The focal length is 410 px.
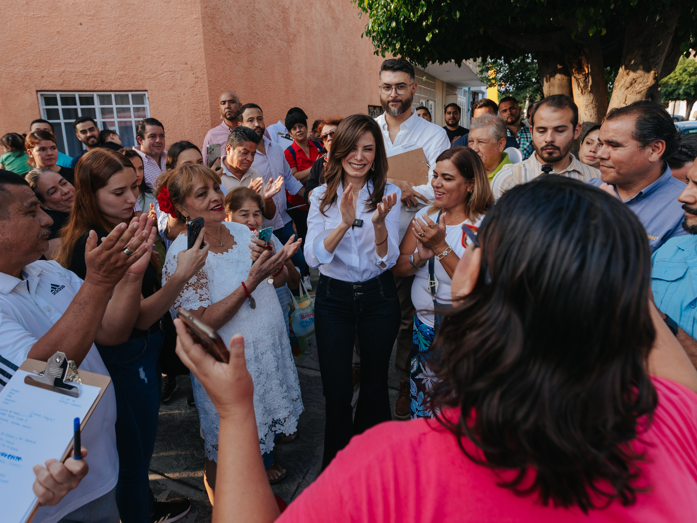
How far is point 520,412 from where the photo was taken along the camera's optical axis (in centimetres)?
69

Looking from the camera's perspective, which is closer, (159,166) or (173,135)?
(159,166)

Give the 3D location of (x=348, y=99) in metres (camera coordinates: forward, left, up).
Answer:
(13.23, -0.02, 5.19)

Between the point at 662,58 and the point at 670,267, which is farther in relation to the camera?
the point at 662,58

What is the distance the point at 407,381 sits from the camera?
11.4 feet

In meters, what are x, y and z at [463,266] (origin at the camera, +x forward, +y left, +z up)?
(0.89, -0.25, -0.01)

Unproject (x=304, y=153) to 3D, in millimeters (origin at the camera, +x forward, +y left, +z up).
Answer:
(5755, 614, 1509)

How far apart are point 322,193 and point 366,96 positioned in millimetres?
13180

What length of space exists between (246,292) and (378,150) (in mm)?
1267

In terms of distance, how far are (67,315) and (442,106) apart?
26.5m

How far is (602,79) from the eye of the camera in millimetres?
7030

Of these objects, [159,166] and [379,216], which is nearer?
[379,216]

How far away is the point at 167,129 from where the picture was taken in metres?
7.30

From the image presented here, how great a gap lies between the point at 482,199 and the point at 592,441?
2136 mm

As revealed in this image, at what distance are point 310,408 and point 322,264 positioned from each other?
5.11ft

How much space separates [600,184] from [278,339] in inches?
92.2

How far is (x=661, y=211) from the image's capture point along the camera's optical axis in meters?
2.33

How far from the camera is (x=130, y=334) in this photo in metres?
1.98

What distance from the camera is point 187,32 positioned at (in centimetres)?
698

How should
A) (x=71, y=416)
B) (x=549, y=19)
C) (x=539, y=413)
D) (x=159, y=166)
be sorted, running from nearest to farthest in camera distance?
(x=539, y=413) < (x=71, y=416) < (x=159, y=166) < (x=549, y=19)

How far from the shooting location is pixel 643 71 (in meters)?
6.33

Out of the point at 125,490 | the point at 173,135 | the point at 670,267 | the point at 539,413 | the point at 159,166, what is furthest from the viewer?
the point at 173,135

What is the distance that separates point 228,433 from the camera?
930mm
